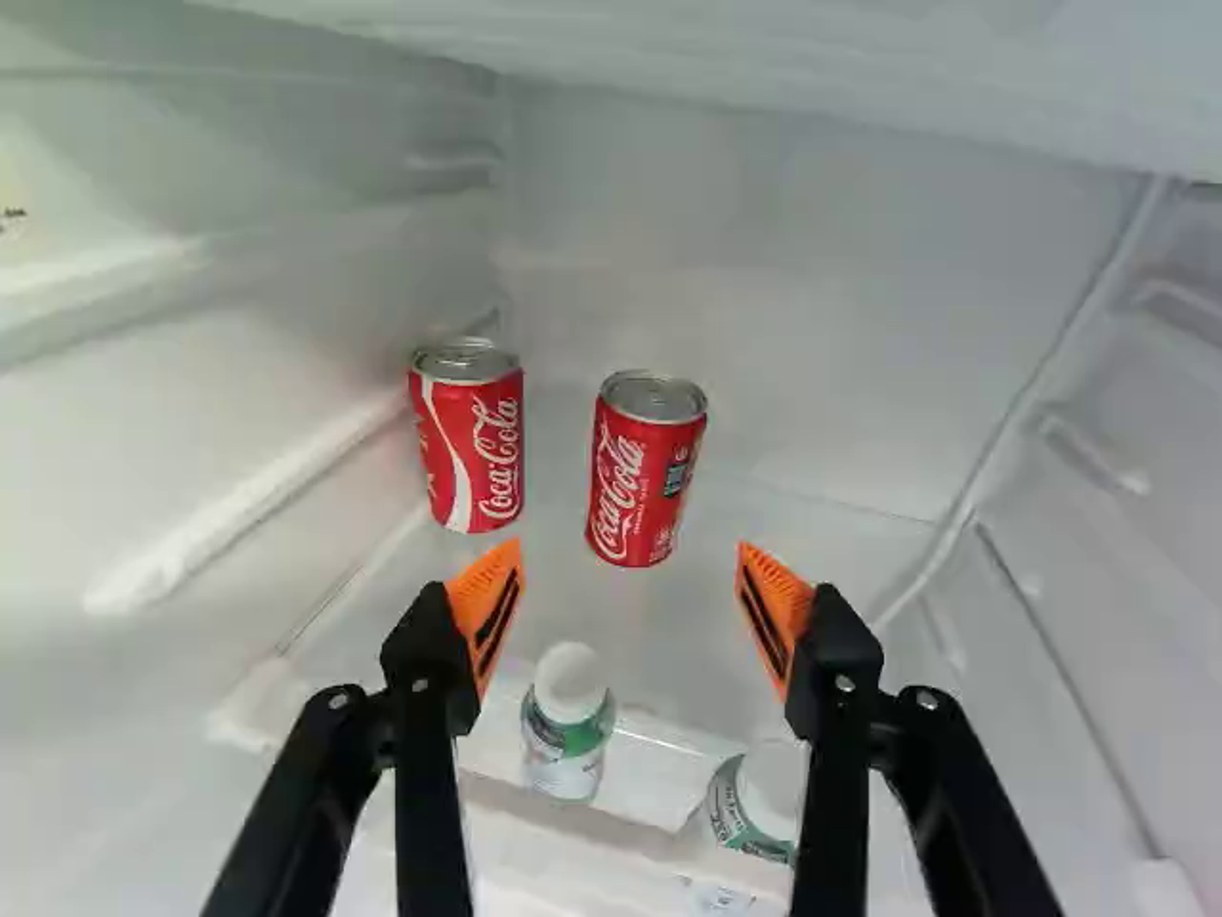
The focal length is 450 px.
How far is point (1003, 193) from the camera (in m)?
0.241
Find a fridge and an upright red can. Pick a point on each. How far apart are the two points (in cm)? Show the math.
Fridge: at (823, 289), depth ≈ 28.4 cm
Upright red can: at (646, 467), depth ≈ 23.3 cm
Difference across the image ≈ 16.1 cm
Depth difference = 28.4 − 23.3 = 5.1 cm
Distance = √(difference across the image² + depth difference²) = √(16.1² + 5.1²) = 16.9 cm
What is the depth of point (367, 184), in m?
0.192
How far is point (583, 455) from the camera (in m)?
0.384
